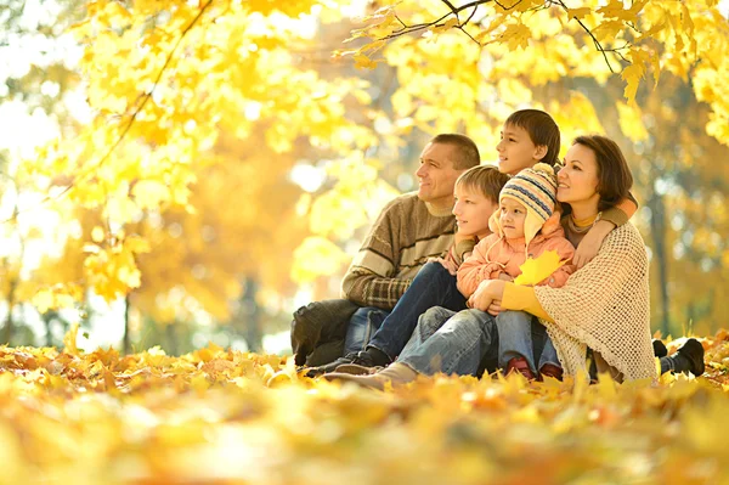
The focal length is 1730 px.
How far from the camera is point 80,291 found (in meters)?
11.3

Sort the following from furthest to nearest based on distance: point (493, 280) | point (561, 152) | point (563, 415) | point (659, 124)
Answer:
1. point (659, 124)
2. point (561, 152)
3. point (493, 280)
4. point (563, 415)

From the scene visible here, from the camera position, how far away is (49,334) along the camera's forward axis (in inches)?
950

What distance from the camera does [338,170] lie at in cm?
1517

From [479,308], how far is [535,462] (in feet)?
14.4

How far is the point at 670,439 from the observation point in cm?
324

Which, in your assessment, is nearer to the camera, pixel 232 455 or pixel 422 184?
pixel 232 455

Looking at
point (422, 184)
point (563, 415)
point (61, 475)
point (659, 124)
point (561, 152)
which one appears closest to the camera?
point (61, 475)

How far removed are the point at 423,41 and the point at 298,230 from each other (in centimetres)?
1596

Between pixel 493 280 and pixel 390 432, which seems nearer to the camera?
pixel 390 432

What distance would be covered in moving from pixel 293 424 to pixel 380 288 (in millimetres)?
5840

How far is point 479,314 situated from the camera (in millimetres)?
6859

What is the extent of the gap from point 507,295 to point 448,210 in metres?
2.49

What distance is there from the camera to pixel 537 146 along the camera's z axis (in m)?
8.15

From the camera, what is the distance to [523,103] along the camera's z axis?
14.9 meters

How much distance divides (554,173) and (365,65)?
38.1 inches

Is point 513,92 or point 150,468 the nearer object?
point 150,468

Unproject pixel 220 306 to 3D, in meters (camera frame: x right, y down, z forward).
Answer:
(-2.18, 0.98, 26.27)

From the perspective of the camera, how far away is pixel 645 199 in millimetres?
28562

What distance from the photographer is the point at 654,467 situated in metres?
2.84

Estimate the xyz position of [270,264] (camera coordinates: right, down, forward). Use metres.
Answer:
(-1.57, 0.36, 28.83)

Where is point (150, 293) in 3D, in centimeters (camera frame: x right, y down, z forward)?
(-296, 70, 2389)

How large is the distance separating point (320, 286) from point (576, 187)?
2844 cm
